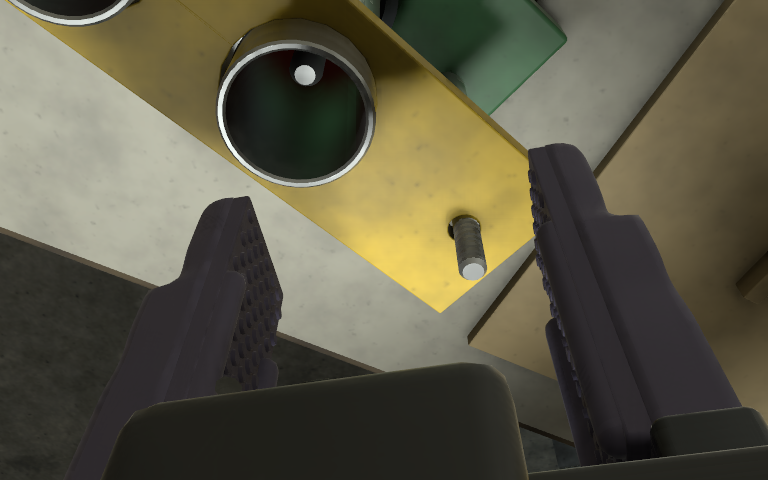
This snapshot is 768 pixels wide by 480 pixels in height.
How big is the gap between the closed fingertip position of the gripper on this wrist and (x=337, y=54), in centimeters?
4.8

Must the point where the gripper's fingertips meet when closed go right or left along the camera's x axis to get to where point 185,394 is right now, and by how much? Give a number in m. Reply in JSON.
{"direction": "left", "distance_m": 0.032}

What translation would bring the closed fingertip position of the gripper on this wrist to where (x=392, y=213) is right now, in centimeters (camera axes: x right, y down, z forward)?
(0.0, -0.5, 5.9)

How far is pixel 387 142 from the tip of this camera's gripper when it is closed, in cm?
5.2

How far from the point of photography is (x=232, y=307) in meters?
0.12

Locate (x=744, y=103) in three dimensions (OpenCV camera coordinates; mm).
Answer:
(158, -60, 319)

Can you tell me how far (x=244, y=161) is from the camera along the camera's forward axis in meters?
0.19

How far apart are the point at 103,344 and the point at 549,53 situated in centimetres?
140.7

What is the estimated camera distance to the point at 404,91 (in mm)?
196

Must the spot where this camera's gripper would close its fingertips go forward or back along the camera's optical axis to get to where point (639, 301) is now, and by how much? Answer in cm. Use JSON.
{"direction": "back", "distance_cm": 5.5}

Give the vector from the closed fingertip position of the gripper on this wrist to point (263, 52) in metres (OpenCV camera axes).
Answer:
(-0.032, -0.042, 0.017)

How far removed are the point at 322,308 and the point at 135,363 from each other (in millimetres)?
283

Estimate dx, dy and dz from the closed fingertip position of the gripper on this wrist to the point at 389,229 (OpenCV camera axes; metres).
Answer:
(-0.001, 0.000, 0.063)

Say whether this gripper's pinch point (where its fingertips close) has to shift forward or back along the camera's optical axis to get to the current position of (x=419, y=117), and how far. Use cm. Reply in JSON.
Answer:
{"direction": "forward", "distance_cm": 4.2}

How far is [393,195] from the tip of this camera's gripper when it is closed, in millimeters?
57

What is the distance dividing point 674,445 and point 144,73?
163mm

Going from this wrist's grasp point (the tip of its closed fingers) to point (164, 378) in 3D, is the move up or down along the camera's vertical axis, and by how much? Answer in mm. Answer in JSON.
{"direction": "down", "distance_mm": 24}

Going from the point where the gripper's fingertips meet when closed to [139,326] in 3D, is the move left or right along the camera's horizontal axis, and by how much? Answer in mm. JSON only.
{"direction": "left", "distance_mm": 44}

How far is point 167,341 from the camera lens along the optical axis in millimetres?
116

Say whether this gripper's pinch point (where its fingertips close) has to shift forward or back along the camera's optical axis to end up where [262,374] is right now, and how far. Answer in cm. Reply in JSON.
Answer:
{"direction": "back", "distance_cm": 1.8}
